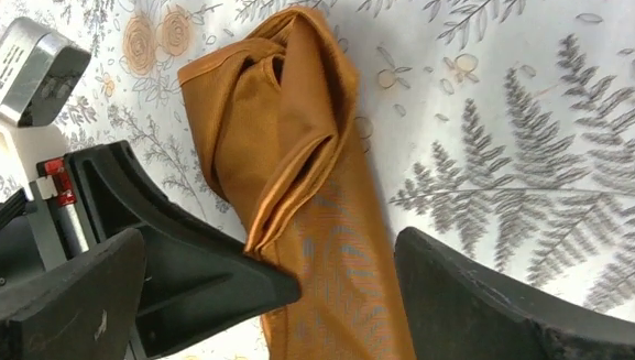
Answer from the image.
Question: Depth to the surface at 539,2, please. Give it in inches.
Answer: 6.5 in

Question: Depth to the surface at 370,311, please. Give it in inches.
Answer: 8.4 in

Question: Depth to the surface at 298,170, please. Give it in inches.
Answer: 8.0 in

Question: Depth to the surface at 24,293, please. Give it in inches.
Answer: 3.4 in

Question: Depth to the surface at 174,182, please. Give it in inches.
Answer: 12.2 in

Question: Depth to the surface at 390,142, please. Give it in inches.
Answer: 8.2 in

